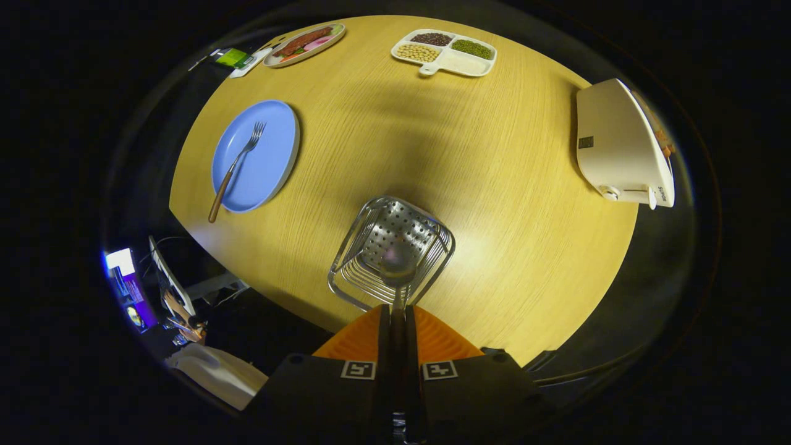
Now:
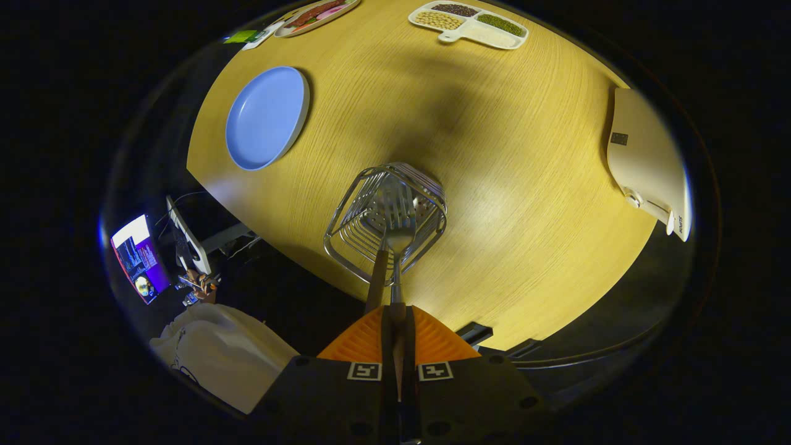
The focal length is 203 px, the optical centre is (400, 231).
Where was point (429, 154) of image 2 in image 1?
[420, 189]
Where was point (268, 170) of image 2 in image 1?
[256, 212]
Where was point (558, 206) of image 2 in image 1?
[544, 219]
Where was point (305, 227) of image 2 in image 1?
[297, 273]
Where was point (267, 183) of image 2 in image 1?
[256, 228]
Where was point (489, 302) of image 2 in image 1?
[496, 324]
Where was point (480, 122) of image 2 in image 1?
[462, 153]
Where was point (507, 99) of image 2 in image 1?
[483, 129]
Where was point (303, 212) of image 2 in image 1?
[295, 256]
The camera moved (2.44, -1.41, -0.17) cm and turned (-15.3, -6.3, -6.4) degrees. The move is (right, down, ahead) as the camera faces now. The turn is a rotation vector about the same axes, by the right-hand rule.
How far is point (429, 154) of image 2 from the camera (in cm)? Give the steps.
Match in image 1: (420, 189)
Lens distortion: too large to triangulate
Estimated depth ~ 20.4 cm
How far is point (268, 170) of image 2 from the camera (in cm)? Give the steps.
Match in image 1: (256, 212)
Lens distortion: too large to triangulate
Estimated depth ~ 26.4 cm
